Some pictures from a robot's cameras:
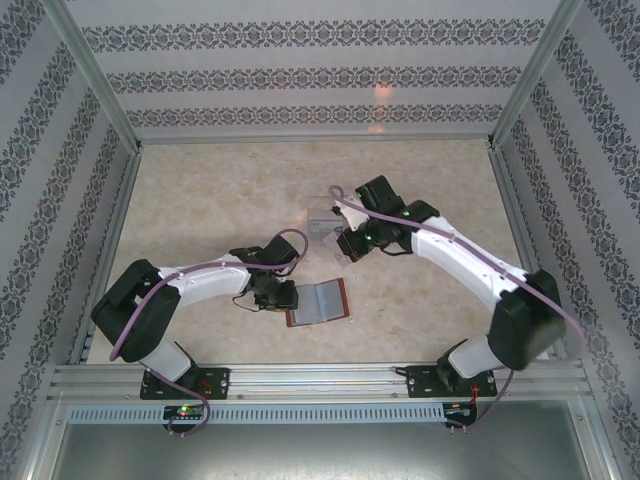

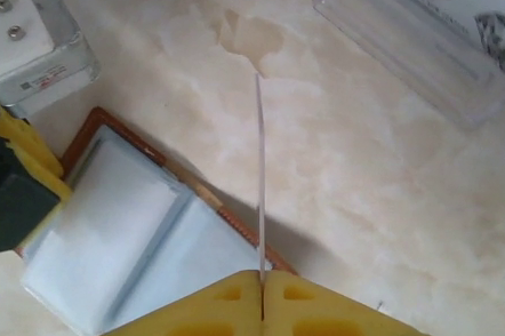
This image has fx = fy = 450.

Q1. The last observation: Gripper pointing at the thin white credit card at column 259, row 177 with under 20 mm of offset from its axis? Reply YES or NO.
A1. NO.

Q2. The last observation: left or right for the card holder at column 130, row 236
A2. Left, no doubt.

